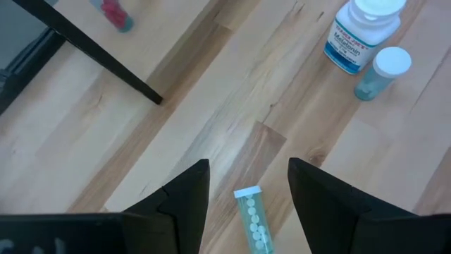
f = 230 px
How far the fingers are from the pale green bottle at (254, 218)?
approximately 12.5 cm
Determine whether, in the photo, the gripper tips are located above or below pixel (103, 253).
above
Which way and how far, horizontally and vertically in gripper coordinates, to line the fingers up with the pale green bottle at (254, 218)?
1.4 cm to the right / 9.7 cm down
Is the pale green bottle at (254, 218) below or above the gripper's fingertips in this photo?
below
